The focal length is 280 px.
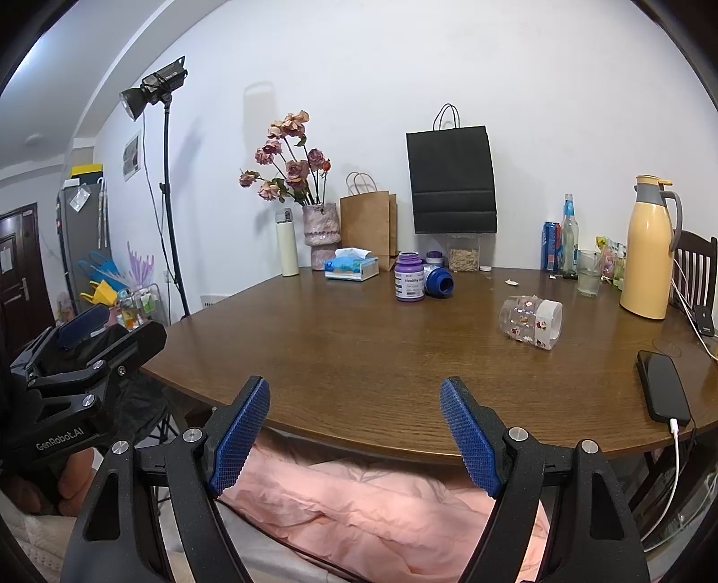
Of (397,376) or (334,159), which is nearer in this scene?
(397,376)

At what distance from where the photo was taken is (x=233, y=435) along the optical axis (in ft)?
0.24

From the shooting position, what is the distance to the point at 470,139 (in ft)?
2.05

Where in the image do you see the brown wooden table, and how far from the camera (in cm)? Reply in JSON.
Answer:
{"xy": [360, 349], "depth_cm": 39.7}

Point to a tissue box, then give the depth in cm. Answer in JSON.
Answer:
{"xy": [352, 264], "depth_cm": 76.3}

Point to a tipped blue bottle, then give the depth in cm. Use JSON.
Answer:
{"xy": [438, 280], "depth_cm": 55.1}

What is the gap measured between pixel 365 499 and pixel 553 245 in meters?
0.86

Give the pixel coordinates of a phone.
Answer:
(663, 388)

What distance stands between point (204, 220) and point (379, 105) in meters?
1.03

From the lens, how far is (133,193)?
1.47 meters

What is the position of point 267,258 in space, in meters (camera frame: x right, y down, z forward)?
(-0.389, -0.202, 1.177)

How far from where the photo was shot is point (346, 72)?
0.77m

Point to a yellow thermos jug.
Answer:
(645, 251)

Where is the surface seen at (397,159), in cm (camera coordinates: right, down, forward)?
(14.6, -49.0, 83.9)

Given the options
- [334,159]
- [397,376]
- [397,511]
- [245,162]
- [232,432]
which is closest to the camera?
[232,432]

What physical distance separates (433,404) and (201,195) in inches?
57.91

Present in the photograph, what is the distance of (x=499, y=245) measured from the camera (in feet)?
2.65

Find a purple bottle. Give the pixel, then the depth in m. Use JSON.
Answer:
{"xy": [409, 276], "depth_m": 0.554}

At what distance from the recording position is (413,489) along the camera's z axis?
22.3cm

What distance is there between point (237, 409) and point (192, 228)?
1.57m

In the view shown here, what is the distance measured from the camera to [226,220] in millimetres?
1199

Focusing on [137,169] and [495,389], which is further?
[137,169]

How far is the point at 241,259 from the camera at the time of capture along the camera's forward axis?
124.0 centimetres
